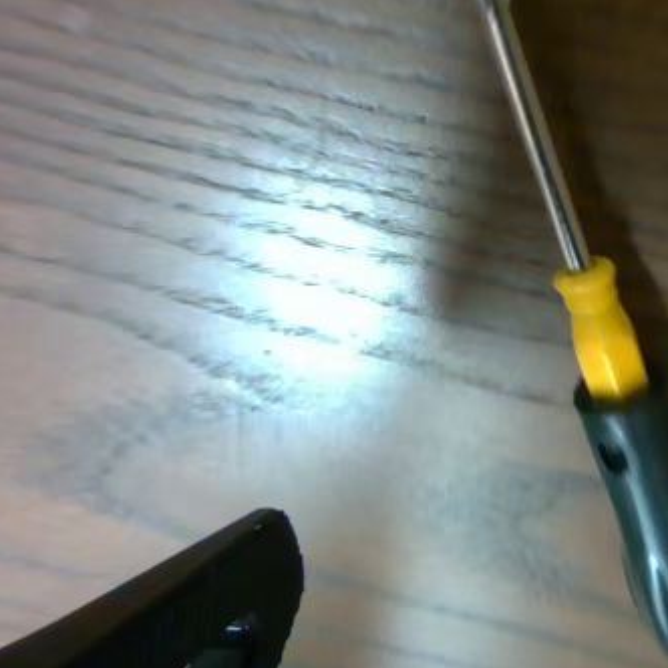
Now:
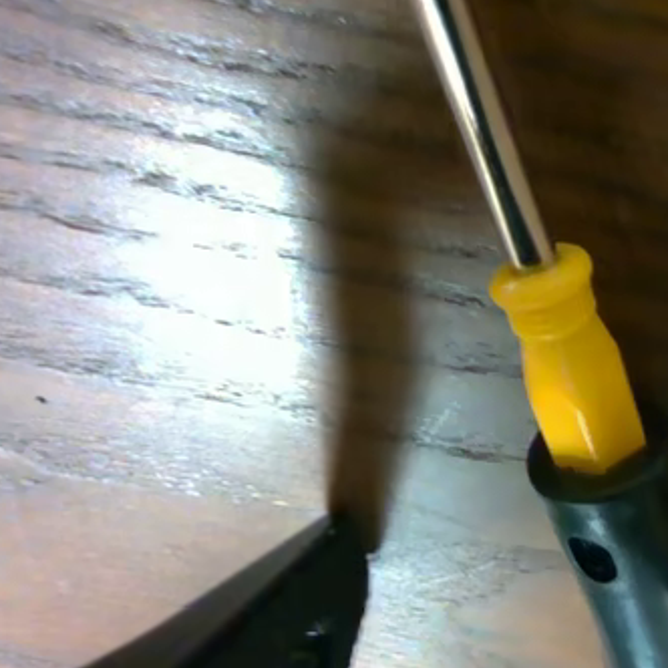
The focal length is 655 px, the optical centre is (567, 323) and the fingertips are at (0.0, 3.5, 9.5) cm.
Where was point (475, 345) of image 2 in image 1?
[540, 322]
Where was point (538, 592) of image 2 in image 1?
[577, 508]
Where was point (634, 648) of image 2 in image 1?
[640, 522]
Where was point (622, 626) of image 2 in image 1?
[631, 508]
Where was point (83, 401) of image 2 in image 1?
[293, 354]
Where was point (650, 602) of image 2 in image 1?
[651, 489]
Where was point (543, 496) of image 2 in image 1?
[581, 414]
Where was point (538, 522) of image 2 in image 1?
[578, 449]
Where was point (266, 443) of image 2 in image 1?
[401, 388]
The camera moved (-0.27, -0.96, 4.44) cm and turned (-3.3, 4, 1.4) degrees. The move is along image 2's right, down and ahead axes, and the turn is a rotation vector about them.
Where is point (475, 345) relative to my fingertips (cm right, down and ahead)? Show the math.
Same point in image 1: (540, 322)
Lens distortion: small
Without the rotation = (540, 322) rotated by (3.3, -4, -1.4) degrees = (493, 285)
Parallax in y = 285 - 345 = -60 px
Pixels from centre = 285 - 323 = -38 px
Depth = (focal length · move down - pixels from centre · move ahead) / parallax = (655 · (-0.96) - (-38) · 4.44) / (-60) = (-628.8 - (-168.72)) / (-60) = -460.08 / (-60) = 7.7 cm
Right of the camera = (x - centre x) · depth / focal length = (475 - 567) · 7.7 / 655 = -1.1 cm
Down from the camera = (y - centre y) · depth / focal length = (345 - 323) · 7.7 / 655 = 0.3 cm
From the fingertips = (right, down, depth) - fingertips = (-1.1, 0.3, 7.7) - (0.0, 3.5, 9.5) = (-1.1, -3.2, -1.8) cm
Would closing now pinch that exact spot? no
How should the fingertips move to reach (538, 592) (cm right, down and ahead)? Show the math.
Same point in image 1: (577, 508)
Lens distortion: small
Without the rotation = (577, 508) rotated by (3.3, -4, -1.4) degrees = (535, 468)
Parallax in y = 468 - 592 = -124 px
Pixels from centre = 468 - 323 = 145 px
Depth = (focal length · move down - pixels from centre · move ahead) / parallax = (655 · (-0.96) - 145 · 4.44) / (-124) = (-628.8 - 643.8) / (-124) = -1272.6 / (-124) = 10.3 cm
Right of the camera = (x - centre x) · depth / focal length = (538 - 567) · 10.3 / 655 = -0.5 cm
Down from the camera = (y - centre y) · depth / focal length = (592 - 323) · 10.3 / 655 = 4.2 cm
From the fingertips = (right, down, depth) - fingertips = (-0.5, 4.2, 10.3) - (0.0, 3.5, 9.5) = (-0.5, 0.7, 0.8) cm
Would closing now pinch that exact spot? yes
